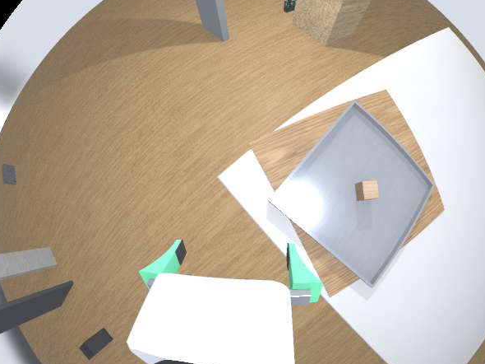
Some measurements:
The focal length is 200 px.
<question>How far do I shift left or right to line up with the tray at <334, 197>?
1. left: 0.143 m
2. right: 0.143 m</question>
<answer>2</answer>
<question>hand lined up w/ the point at <274, 217> to within 0.039 m?
1. No
2. Yes</question>
<answer>1</answer>
<question>How far left or right should I steer the arm to line up with the block at <367, 190>?
1. right: 0.194 m
2. left: 0.194 m</question>
<answer>1</answer>
<question>How far must the jaws travel forward to reach the level of the tray at <334, 197>?
1. 0.089 m
2. 0.041 m
3. 0.193 m</question>
<answer>3</answer>
<question>sideways move needed to align with the point at <371, 305>?
1. left: 0.238 m
2. right: 0.238 m</question>
<answer>2</answer>
